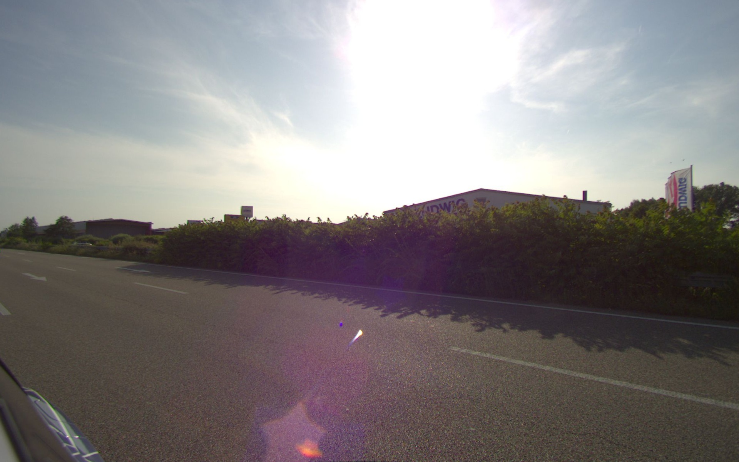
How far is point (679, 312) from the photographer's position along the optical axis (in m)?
6.71

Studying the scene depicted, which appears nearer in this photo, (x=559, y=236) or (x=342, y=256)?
(x=559, y=236)

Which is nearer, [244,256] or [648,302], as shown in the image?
[648,302]

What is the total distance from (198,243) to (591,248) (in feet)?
57.5

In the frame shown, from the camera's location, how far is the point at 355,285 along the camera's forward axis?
37.3 feet

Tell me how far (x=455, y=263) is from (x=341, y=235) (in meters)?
4.51

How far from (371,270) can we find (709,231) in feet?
26.8

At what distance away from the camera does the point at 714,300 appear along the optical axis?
6978mm

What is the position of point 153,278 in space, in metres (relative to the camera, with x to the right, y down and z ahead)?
(-8.03, 1.81, 14.70)

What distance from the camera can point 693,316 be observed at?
6426 mm

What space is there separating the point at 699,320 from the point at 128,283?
15.2 m

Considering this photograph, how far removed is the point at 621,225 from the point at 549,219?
1.46 metres

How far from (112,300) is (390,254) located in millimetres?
7453

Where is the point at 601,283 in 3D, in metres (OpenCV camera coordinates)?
(4.97, 1.08, 8.03)

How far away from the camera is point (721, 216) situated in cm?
745

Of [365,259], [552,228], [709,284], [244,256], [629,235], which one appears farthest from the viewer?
[244,256]

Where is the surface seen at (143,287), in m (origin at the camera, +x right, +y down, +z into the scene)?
(-6.83, 1.73, 11.91)

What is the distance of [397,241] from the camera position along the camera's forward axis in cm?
1185

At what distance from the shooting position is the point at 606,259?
8140 millimetres

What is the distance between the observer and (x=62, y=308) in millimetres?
8379

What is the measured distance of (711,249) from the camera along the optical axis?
23.8 ft

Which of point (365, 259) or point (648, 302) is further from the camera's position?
point (365, 259)

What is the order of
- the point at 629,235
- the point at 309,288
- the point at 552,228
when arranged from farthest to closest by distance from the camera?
the point at 309,288, the point at 552,228, the point at 629,235
